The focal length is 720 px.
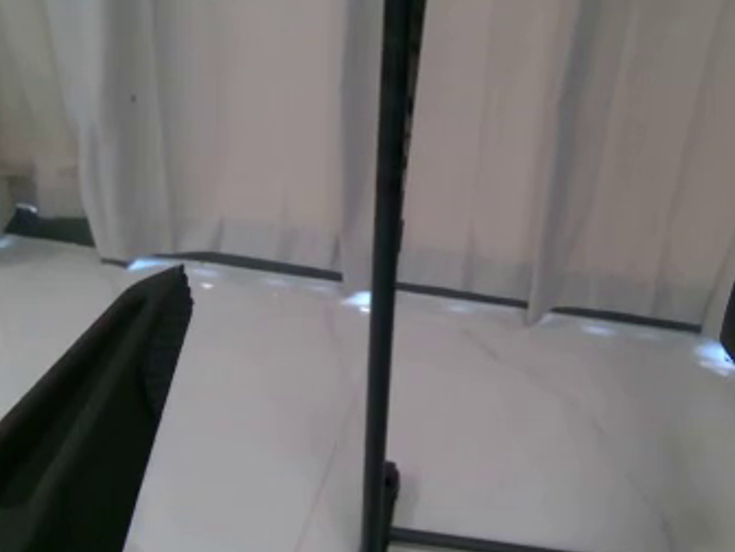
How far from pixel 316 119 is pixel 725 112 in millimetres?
793

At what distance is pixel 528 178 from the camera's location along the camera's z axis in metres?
1.46

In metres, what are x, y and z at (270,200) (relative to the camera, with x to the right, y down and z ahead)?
(-0.208, -0.164, 1.591)

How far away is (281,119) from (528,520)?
0.92 m

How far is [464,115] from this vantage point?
4.681 ft

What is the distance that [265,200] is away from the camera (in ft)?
5.23

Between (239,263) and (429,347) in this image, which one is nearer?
(429,347)

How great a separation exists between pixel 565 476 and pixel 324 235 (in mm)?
747

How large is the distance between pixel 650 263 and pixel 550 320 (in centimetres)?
24.4

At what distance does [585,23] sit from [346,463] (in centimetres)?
88.4

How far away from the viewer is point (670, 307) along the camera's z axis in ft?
4.99

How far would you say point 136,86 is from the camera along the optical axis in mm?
1483

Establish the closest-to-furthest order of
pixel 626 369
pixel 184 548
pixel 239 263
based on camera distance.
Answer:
pixel 184 548 → pixel 626 369 → pixel 239 263

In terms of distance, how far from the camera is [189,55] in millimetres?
1471

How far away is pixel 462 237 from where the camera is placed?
61.08 inches

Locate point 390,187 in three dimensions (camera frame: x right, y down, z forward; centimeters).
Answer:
(2.1, -7.3, 59.5)

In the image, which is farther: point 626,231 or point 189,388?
point 626,231

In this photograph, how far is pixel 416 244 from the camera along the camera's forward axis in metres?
1.57

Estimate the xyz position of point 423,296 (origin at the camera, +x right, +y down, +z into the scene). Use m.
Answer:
(0.130, 0.049, 1.598)

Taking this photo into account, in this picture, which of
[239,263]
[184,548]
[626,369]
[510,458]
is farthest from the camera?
[239,263]

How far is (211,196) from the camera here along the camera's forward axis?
1.62m

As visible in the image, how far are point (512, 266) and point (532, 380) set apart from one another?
0.988ft

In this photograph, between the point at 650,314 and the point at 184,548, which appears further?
the point at 650,314
